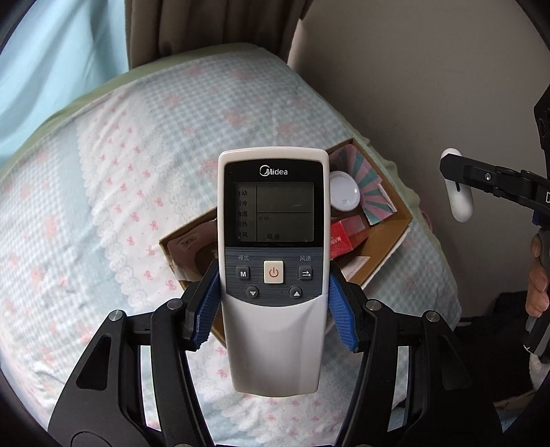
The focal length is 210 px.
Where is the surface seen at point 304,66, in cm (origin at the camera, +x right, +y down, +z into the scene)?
(10.8, -54.3, 66.5)

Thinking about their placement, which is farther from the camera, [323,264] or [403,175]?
[403,175]

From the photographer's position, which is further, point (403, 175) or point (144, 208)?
point (403, 175)

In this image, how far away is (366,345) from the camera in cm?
6.4

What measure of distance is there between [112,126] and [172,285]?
13.64 inches

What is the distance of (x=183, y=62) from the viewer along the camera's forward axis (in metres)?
0.420

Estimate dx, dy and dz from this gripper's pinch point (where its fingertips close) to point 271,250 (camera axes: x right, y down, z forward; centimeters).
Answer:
(-0.2, -1.5, -2.9)

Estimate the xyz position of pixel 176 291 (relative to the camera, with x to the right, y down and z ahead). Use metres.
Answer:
(-0.144, 0.118, 0.268)

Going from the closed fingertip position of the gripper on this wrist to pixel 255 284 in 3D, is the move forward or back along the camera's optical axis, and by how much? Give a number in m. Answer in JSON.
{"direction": "back", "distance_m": 0.030}

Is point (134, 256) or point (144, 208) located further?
point (144, 208)

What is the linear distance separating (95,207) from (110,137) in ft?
0.499

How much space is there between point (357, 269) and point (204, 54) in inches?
25.30

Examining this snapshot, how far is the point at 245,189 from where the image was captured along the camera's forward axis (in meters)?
0.103

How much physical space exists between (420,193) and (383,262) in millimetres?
481

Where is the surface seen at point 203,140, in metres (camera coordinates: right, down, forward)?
(-0.132, -0.129, 0.361)

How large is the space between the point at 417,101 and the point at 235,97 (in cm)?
48.3

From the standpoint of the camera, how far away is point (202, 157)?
13.66 inches

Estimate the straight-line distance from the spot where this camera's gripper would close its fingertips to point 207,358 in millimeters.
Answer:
235

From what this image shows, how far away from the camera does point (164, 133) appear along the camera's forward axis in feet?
1.138

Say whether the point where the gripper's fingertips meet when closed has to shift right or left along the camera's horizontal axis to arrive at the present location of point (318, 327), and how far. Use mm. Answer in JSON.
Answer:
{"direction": "right", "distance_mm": 23}

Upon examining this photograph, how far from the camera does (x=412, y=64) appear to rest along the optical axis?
1.227 feet

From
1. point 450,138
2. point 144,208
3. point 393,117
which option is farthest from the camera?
point 393,117

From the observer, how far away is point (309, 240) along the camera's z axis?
0.333 ft

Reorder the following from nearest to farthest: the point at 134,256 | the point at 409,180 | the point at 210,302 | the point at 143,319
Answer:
1. the point at 143,319
2. the point at 210,302
3. the point at 134,256
4. the point at 409,180

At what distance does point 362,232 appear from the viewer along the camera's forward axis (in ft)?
1.052

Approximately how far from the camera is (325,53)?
0.563m

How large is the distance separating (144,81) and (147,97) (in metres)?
0.062
